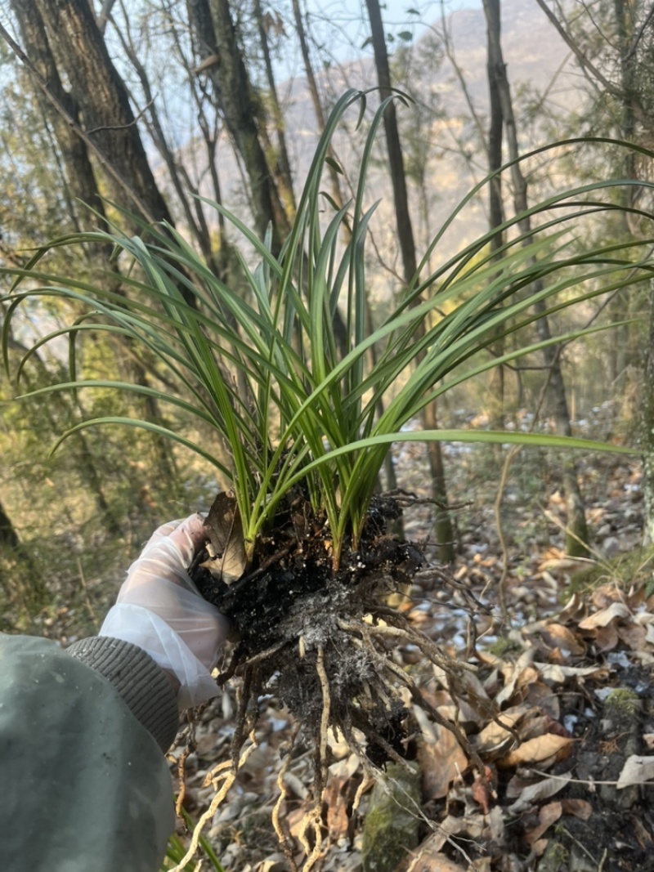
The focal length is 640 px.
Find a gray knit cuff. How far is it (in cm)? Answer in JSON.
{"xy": [134, 682], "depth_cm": 39.9}
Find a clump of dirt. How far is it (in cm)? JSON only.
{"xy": [319, 627], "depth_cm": 42.8}
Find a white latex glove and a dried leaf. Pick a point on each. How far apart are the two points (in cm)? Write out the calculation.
White latex glove: pixel (172, 610), depth ~ 45.0 cm
Dried leaf: pixel (226, 538), depth ~ 44.3 cm
Gap across the image ~ 6.5 cm
Depth gap = 45.0 - 44.3 = 0.7 cm
Distance = sqrt(gap across the image**2 + depth gap**2) = sqrt(6.5**2 + 0.7**2) = 6.5 cm
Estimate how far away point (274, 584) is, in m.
0.45
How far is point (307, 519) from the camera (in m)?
0.45
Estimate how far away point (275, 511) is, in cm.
46.0
